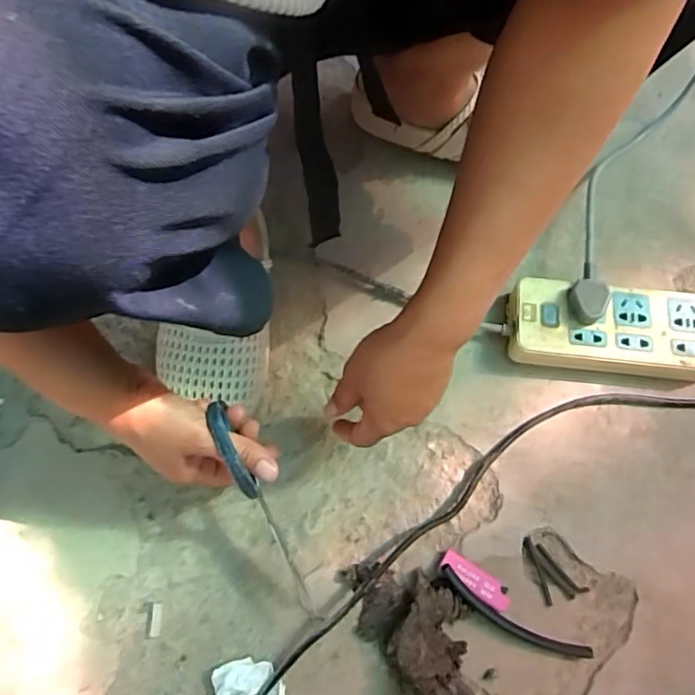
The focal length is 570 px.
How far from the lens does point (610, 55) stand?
25.9 cm

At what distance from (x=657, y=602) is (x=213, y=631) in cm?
37.5

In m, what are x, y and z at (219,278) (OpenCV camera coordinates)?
(-0.066, -0.036, 0.295)

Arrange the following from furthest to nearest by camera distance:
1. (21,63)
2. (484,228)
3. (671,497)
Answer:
(671,497) → (484,228) → (21,63)

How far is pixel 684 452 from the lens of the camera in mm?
507

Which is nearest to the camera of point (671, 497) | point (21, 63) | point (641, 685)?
point (21, 63)

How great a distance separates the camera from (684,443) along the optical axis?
51.0 cm

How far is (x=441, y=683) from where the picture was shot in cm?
44.8

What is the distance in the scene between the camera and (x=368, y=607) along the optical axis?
48.1cm

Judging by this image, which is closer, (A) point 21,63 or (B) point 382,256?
(A) point 21,63

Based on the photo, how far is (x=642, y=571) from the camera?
47.4 centimetres

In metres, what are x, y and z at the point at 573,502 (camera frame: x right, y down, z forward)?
(0.199, 0.136, 0.495)

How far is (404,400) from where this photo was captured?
389mm

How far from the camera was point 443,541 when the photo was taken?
495 mm

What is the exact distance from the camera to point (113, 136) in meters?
0.146

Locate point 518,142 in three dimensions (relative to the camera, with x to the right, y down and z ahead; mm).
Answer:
(89, -106, 290)

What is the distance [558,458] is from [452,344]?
220 mm

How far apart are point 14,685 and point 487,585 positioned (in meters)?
0.399

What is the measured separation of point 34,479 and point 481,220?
47.0cm

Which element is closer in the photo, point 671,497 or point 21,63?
point 21,63

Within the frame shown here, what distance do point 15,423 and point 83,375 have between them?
249 millimetres

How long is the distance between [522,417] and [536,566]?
5.05 inches

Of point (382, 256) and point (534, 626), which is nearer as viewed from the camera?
point (534, 626)
